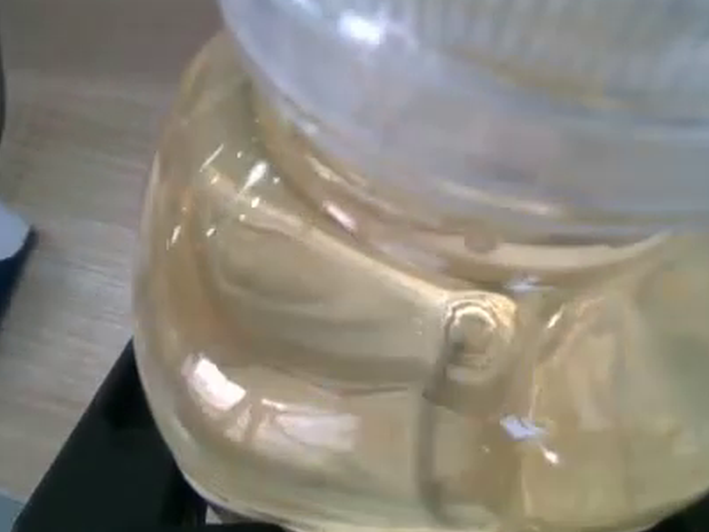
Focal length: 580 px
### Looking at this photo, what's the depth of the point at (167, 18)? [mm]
Its depth is about 474mm.

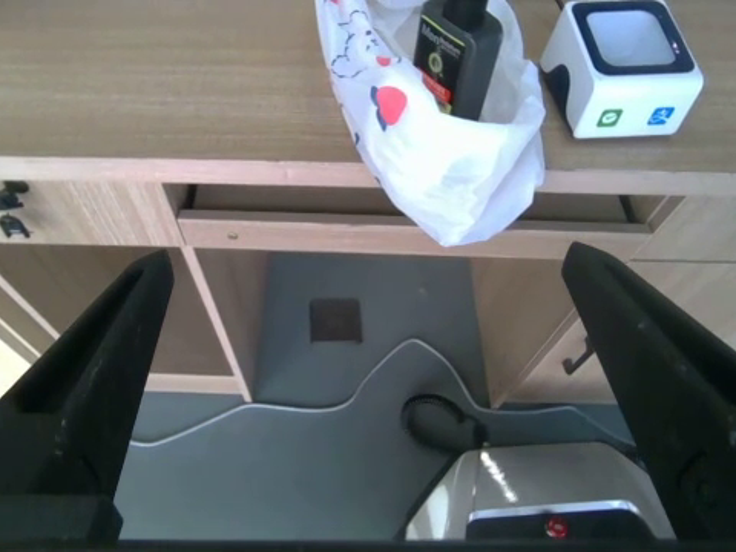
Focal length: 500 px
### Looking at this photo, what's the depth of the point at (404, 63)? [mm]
Its depth is about 353mm.

